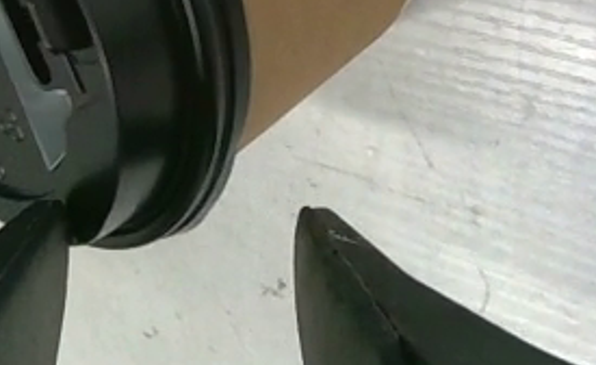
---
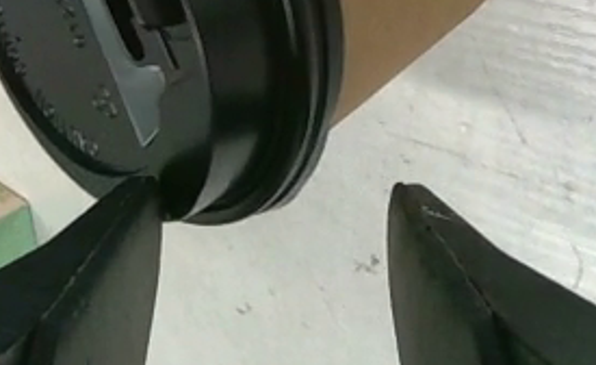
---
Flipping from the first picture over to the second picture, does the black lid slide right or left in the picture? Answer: right
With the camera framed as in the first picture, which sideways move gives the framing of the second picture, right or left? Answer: left
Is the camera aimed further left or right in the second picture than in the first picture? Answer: left
